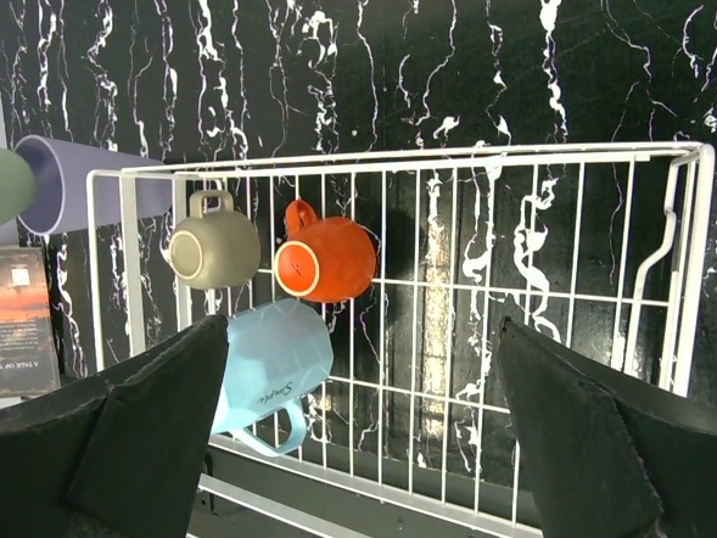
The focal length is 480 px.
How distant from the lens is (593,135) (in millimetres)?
316

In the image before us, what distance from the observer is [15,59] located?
2.070ft

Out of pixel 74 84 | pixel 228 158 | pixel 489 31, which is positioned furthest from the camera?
pixel 74 84

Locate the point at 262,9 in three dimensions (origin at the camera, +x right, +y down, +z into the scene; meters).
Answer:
(-0.087, -0.236, 0.431)

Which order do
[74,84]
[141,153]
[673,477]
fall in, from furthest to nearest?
[74,84] → [141,153] → [673,477]

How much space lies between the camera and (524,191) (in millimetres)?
342

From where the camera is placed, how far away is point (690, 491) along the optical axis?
61 millimetres

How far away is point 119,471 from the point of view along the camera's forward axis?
8.6 centimetres

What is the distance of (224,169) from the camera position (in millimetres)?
474

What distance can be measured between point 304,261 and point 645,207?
0.227 metres

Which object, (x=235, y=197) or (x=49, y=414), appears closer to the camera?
(x=49, y=414)

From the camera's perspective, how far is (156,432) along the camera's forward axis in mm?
101

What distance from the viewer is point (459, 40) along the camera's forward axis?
35.0 cm

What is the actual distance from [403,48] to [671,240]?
23.7 cm

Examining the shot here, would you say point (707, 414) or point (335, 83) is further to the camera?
point (335, 83)

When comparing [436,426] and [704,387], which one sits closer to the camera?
[704,387]

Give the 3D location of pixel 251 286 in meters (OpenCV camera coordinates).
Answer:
(-0.107, 0.018, 0.480)

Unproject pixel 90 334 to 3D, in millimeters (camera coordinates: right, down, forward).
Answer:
(-354, 86, 630)

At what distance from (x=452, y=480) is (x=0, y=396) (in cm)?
63.6

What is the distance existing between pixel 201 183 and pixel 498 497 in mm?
406

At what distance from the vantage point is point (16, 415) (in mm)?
77

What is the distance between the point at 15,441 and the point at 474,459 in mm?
380

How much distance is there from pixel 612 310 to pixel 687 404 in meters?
0.269
